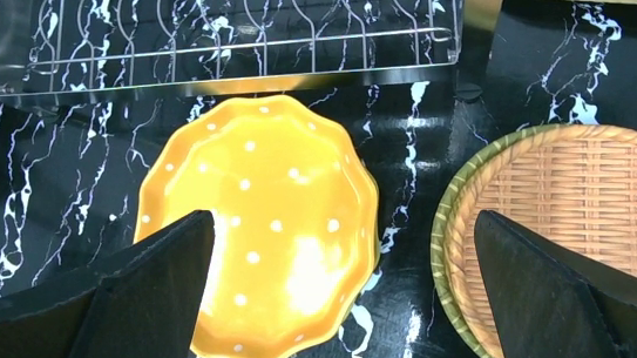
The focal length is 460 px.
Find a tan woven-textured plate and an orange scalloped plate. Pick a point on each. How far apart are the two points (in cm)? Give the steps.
Tan woven-textured plate: pixel (616, 195), depth ~ 30.0 cm
Orange scalloped plate: pixel (277, 171), depth ~ 35.1 cm
Offset across the image ~ 23.1 cm
Depth offset = 35.1 - 30.0 = 5.1 cm
Distance = sqrt(offset across the image**2 + depth offset**2) = sqrt(23.1**2 + 5.1**2) = 23.7 cm
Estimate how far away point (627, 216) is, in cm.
29.7
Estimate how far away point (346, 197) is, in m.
0.330
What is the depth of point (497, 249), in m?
0.127
